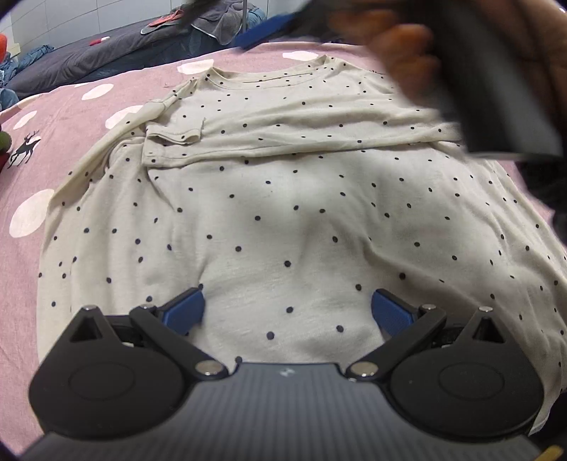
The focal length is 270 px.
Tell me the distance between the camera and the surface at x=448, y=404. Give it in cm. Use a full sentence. The z-distance from the camera to the surface at x=448, y=404 is 4.0 centimeters.
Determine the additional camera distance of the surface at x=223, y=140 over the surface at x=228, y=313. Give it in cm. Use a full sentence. The surface at x=223, y=140 is farther from the camera than the surface at x=228, y=313 by 9.6 centimeters.
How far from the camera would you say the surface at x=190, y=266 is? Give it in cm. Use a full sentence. The distance from the camera to the surface at x=190, y=266 is 15.1 centimeters.
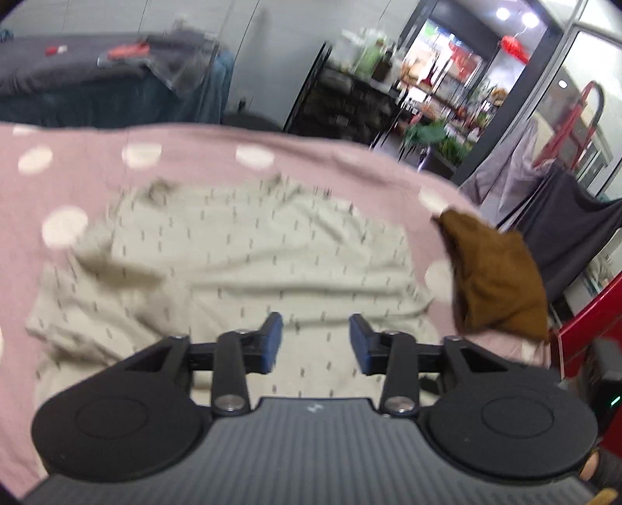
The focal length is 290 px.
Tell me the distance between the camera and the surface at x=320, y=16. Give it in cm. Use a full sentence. The z-distance from the camera to the surface at x=320, y=16 is 104.8 centimeters.
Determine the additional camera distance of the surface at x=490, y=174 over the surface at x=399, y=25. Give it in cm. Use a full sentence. The surface at x=490, y=174 is farther from the camera than the surface at x=399, y=25 by 48.5 centimeters.
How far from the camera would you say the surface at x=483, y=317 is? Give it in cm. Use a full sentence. The distance from the camera to the surface at x=483, y=317 is 32.5 centimeters.
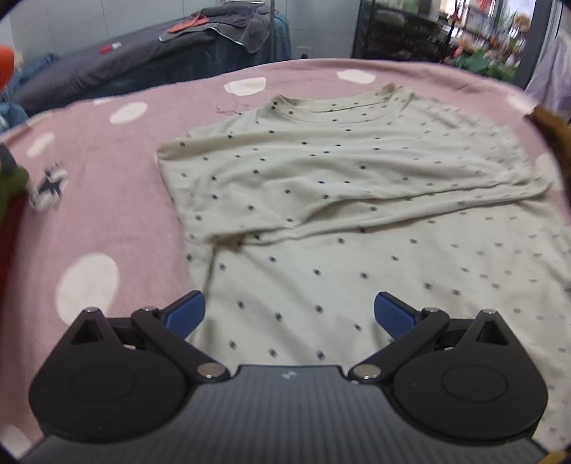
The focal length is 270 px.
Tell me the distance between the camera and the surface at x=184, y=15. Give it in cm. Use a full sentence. The z-distance from the camera to the surface at x=184, y=15 is 102.2 centimeters.
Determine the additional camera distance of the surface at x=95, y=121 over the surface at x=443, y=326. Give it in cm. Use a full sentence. The surface at x=95, y=121 is farther from the camera than the surface at x=443, y=326 by 25.5 centimeters.
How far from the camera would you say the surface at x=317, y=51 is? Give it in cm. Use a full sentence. The distance from the camera to the surface at x=317, y=51 is 122.6 centimeters.
